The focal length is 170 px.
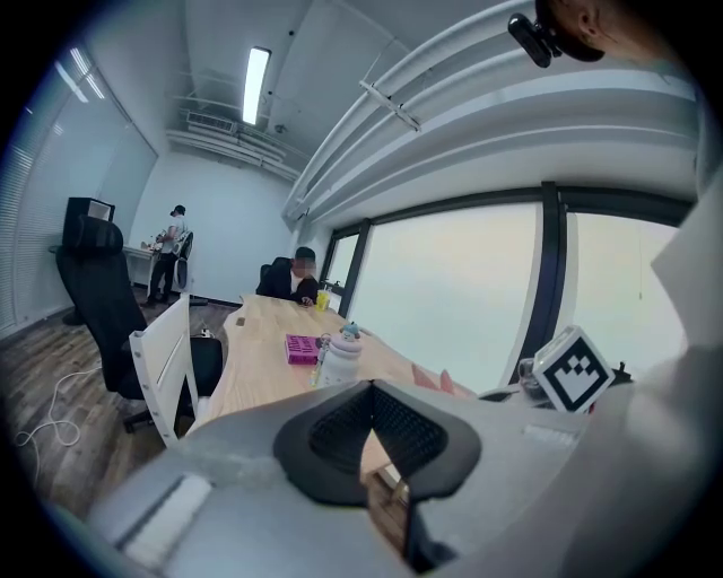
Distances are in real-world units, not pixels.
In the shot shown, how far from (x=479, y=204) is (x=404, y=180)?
52.2cm

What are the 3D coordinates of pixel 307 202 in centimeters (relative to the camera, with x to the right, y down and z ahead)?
(-78.5, -123.0, 216.6)

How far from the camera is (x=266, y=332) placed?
2.014ft

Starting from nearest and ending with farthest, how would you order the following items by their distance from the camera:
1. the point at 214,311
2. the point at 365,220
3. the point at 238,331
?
the point at 238,331 → the point at 365,220 → the point at 214,311

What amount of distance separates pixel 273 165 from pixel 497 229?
132.92 inches

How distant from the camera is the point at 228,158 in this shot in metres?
2.201

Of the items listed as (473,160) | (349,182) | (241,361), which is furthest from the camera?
(349,182)

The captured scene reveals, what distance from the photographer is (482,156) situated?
1.960ft

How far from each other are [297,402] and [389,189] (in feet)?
4.528

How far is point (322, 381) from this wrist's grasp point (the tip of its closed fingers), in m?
0.242

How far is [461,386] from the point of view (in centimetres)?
55.8

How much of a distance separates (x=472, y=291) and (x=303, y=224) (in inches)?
112.50

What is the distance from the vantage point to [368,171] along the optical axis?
4.280 ft

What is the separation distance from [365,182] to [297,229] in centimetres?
177.0

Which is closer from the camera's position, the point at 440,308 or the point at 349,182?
the point at 440,308

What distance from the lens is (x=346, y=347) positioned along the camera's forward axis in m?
0.301

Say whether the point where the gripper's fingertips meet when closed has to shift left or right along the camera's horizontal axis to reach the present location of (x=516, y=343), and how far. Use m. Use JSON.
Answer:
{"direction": "right", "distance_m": 0.713}

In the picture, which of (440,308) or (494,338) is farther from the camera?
(440,308)

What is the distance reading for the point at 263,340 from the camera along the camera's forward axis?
21.33 inches

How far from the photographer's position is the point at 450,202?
103.3 centimetres

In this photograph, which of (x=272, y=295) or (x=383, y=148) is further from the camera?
(x=272, y=295)

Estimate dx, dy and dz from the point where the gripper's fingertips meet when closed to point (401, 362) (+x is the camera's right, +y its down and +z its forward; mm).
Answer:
(153, 258, 576)

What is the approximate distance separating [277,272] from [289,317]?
639mm

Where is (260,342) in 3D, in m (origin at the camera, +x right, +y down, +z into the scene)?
(-0.355, 0.180, 0.519)

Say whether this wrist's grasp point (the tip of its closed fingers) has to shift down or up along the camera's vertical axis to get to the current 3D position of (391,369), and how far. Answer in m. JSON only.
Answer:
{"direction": "down", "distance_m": 0.245}

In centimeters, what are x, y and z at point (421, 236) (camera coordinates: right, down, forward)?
(45.4, -42.3, 126.4)

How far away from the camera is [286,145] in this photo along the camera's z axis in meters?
2.255
